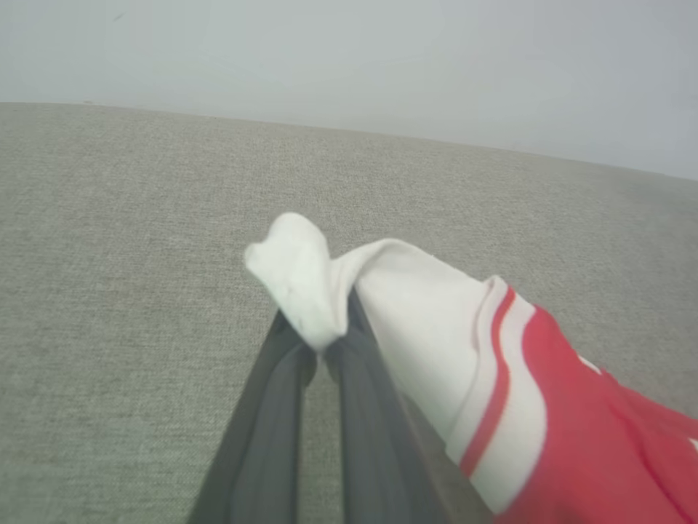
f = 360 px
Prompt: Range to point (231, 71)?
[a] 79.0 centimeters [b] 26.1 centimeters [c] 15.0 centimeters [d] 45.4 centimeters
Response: d

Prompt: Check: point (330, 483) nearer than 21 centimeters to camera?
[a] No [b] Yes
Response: b

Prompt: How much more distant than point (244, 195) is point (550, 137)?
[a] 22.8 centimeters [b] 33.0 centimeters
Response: b

